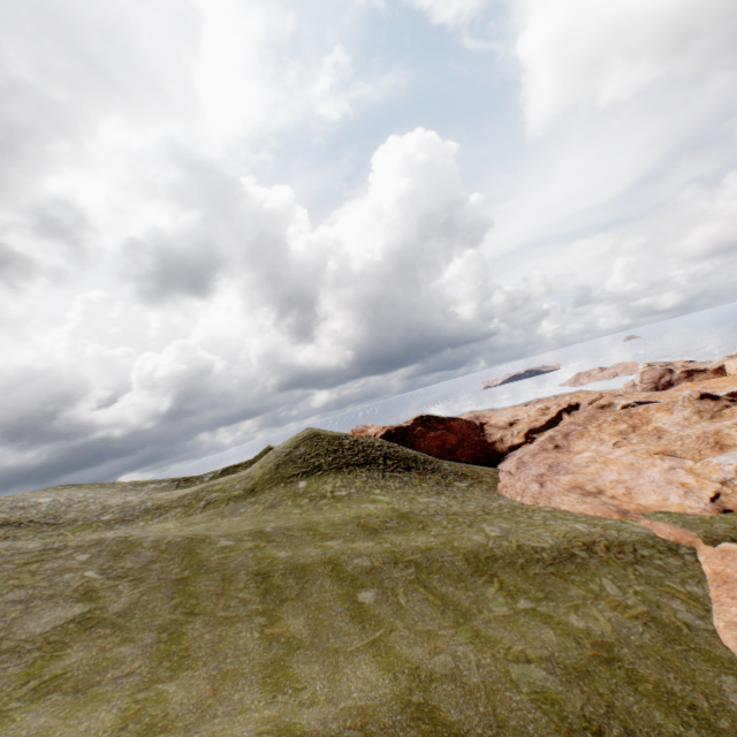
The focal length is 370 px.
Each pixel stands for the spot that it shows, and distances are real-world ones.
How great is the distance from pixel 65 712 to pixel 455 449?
166 ft

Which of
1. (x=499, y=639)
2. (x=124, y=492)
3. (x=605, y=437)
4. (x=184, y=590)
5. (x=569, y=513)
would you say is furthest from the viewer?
(x=124, y=492)

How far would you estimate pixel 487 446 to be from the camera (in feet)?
188

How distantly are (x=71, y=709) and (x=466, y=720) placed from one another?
30.7 feet

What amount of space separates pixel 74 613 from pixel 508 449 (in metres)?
55.2

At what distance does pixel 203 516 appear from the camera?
101 feet

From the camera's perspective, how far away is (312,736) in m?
7.23

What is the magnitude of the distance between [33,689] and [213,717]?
549 centimetres

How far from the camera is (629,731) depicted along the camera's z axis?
8.66 metres

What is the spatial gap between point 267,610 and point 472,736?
8358 millimetres

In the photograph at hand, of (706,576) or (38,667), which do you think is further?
(706,576)

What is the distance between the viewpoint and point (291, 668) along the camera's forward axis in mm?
10398

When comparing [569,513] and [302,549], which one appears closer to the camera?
[302,549]

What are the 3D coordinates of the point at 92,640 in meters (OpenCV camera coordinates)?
(-8.75, 8.64, 11.70)

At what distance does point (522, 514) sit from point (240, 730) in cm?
2289

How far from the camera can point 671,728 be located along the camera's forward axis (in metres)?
8.88

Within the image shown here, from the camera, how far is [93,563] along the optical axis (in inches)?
642

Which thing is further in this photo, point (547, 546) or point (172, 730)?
point (547, 546)

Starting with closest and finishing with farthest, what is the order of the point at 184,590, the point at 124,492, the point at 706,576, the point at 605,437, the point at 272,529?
the point at 184,590 → the point at 706,576 → the point at 272,529 → the point at 605,437 → the point at 124,492

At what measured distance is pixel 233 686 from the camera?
31.4 ft

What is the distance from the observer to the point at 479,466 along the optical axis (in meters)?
46.7

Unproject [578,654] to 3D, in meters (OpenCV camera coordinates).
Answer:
(6.37, 8.68, 11.17)

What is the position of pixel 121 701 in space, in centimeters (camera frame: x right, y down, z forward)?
(-607, 820, 906)
